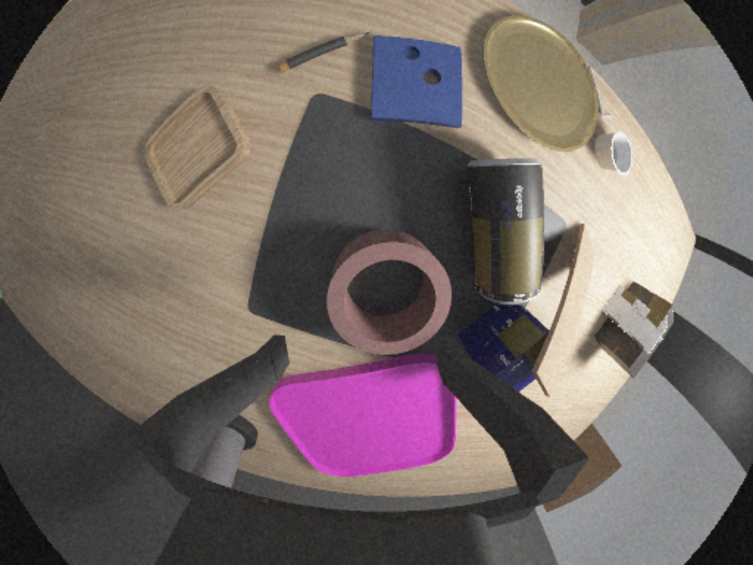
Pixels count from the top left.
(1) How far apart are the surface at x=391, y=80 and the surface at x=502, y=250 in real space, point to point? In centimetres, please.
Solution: about 17 cm
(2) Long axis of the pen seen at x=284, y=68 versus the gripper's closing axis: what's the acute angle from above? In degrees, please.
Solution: about 23 deg
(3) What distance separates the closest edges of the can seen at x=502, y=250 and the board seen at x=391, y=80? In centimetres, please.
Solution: about 3 cm
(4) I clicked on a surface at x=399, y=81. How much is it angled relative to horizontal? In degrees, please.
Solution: about 0 deg
